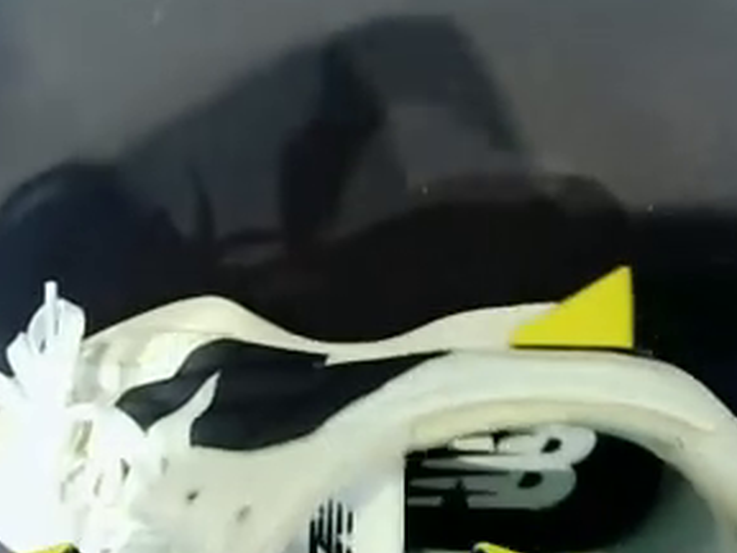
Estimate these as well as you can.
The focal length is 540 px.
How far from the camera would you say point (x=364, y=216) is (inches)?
7.8 in
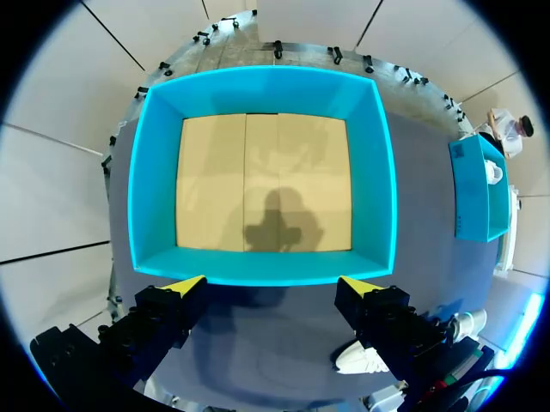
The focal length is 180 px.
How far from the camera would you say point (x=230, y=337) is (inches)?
13.5 in
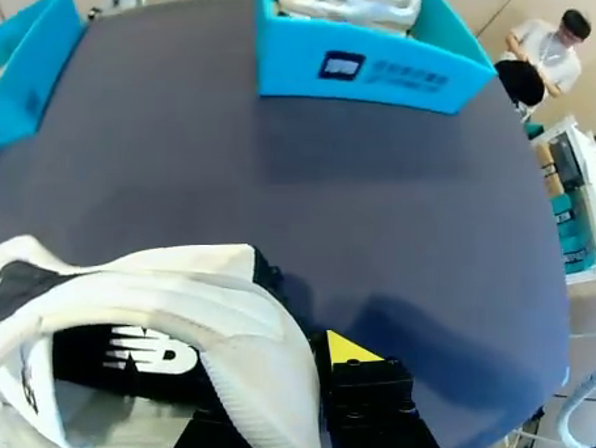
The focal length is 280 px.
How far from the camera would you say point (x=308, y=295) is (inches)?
12.3 in
